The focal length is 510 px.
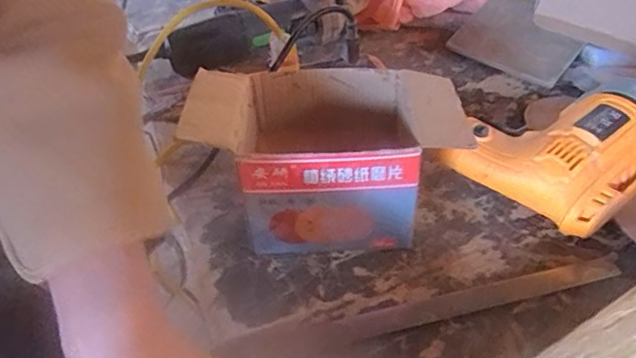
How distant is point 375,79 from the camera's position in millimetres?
429

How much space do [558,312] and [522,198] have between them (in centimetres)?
9.0

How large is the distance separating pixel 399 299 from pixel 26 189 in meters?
0.251

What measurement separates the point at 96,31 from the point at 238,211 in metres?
0.213

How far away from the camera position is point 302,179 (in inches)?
14.17

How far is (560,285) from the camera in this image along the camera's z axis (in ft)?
1.250

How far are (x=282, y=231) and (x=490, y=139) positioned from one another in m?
0.188

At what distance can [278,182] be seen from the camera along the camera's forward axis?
0.363 meters

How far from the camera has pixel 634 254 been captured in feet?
1.284

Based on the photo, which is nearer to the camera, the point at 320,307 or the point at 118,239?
the point at 118,239

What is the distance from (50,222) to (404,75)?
11.28 inches

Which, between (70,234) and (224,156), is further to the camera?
(224,156)

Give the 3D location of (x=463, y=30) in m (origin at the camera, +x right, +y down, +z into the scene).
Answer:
(0.183, -0.186, 0.633)

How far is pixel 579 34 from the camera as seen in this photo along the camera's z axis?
22.00 inches

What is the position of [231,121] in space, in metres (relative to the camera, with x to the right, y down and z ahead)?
(-0.063, -0.042, 0.377)

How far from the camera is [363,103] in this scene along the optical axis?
0.446 meters

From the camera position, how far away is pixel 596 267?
0.389 metres

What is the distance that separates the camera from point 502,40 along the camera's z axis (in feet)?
1.989

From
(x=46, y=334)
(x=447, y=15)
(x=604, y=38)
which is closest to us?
(x=46, y=334)

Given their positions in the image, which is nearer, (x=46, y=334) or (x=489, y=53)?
(x=46, y=334)

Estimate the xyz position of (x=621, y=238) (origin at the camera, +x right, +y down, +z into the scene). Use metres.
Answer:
(0.240, 0.047, 0.404)

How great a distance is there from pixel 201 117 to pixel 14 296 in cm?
27.5

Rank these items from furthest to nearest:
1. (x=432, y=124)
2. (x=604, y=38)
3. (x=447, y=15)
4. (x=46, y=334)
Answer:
(x=447, y=15) → (x=604, y=38) → (x=46, y=334) → (x=432, y=124)
